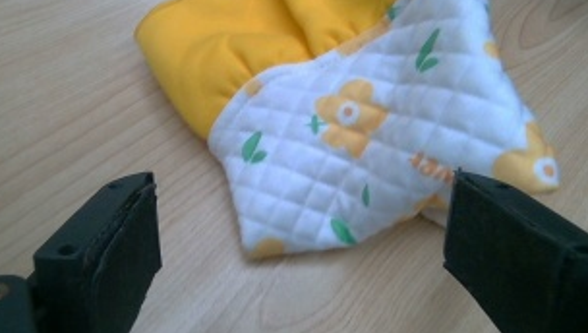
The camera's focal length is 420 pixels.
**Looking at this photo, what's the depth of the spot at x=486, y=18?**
14.6cm.

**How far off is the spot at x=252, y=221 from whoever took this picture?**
16.7cm.

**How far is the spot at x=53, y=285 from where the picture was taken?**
6.3cm.

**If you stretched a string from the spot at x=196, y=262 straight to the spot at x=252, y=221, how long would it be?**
2.8cm.

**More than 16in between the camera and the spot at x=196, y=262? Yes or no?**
No.

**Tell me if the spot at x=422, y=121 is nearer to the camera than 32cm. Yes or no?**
Yes.

